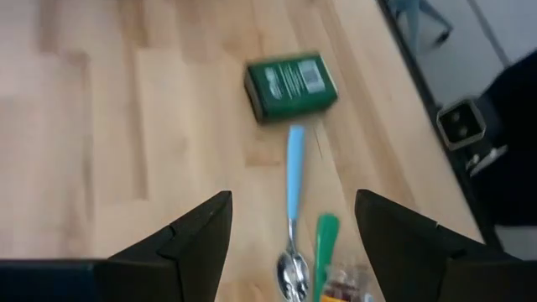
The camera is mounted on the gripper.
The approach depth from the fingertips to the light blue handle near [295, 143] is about 154 mm.
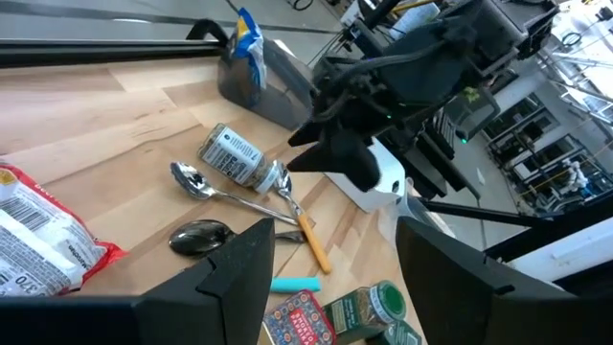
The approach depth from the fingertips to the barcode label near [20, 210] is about 106 mm.
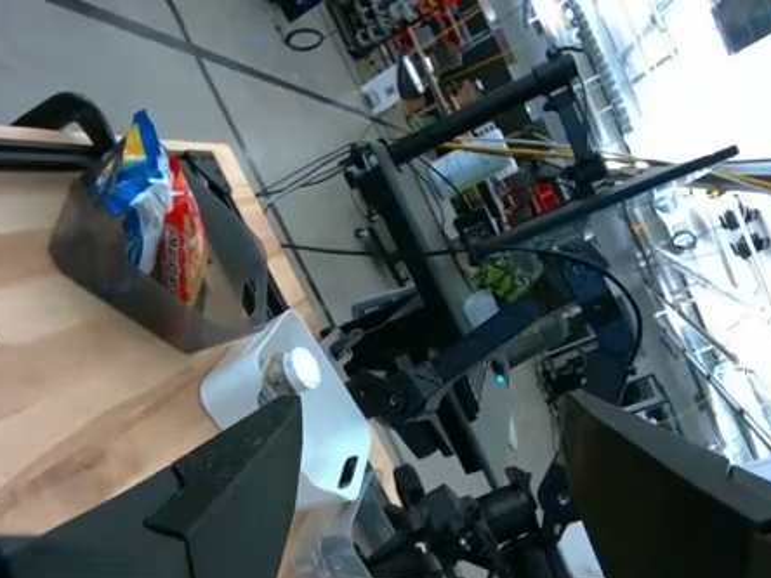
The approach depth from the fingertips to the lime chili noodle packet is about 367 mm.
